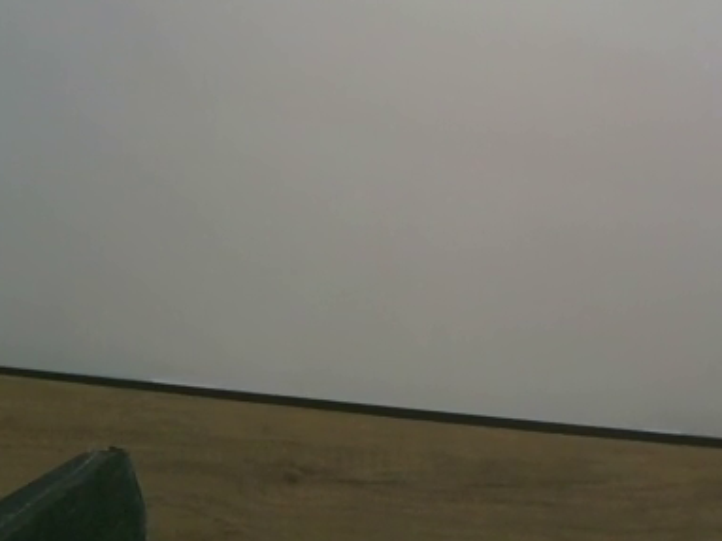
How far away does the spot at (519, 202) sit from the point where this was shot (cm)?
67.9
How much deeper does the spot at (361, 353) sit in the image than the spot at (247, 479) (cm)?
10.4
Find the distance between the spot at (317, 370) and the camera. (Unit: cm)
76.1
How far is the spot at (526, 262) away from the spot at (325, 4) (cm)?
30.8
